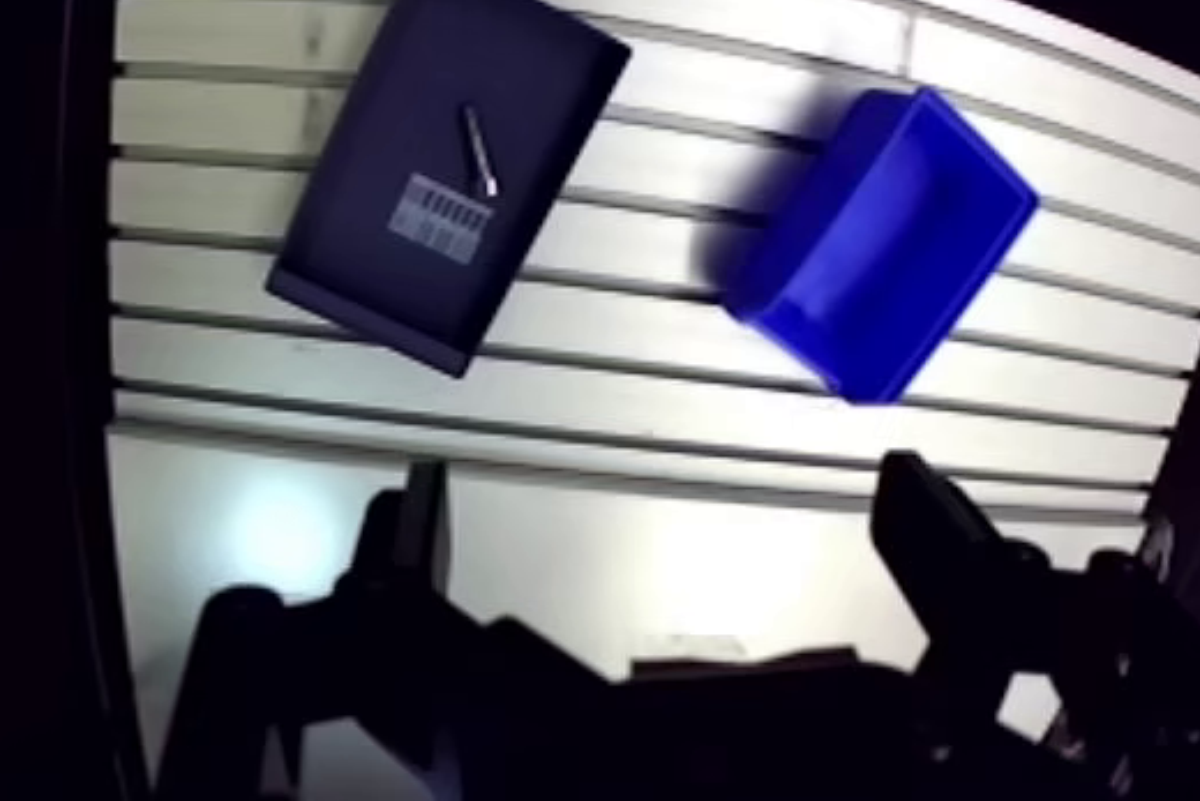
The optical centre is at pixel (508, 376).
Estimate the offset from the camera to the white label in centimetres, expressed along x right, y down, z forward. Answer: (-3.6, -8.7, 49.7)
